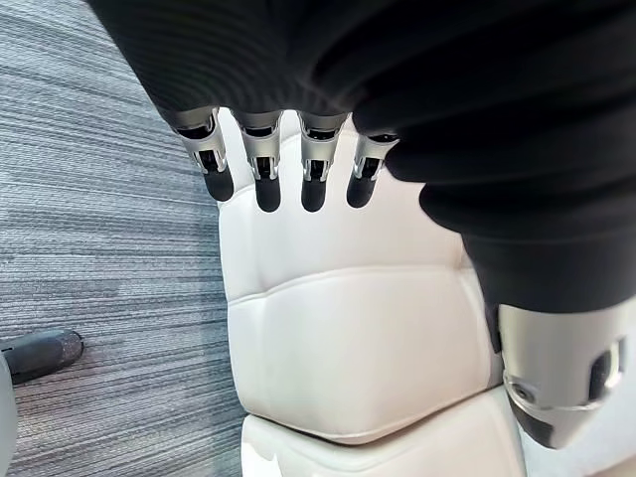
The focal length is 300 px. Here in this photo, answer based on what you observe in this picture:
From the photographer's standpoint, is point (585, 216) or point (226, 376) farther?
point (226, 376)

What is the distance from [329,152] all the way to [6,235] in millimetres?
614

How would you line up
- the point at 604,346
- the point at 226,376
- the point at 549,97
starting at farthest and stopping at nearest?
the point at 226,376 → the point at 604,346 → the point at 549,97

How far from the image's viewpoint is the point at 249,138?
0.142 m

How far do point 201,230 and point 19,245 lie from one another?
27.8 cm

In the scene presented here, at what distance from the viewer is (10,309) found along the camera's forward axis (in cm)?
46.3

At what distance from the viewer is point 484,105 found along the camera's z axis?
1.99 inches

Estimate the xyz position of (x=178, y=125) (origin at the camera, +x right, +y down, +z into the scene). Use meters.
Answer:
(-0.050, -0.042, 0.103)

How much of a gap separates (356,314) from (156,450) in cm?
46.3

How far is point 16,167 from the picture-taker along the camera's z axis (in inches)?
19.76

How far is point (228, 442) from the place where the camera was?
22.78 inches

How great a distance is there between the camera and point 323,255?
392 millimetres

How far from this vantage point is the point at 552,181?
0.052 meters

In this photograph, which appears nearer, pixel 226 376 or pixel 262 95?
pixel 262 95

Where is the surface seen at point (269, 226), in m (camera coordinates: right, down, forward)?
(-0.090, -0.035, 0.479)

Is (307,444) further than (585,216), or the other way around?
(307,444)

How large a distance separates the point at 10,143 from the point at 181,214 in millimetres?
285

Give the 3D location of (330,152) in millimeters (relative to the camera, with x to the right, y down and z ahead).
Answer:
(2, -47, 148)

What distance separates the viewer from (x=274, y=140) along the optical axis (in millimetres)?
147

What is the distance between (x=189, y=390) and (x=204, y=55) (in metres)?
0.628

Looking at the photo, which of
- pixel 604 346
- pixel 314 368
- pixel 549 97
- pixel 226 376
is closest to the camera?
pixel 549 97

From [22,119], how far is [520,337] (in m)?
0.768

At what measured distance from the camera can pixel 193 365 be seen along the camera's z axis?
22.52 inches
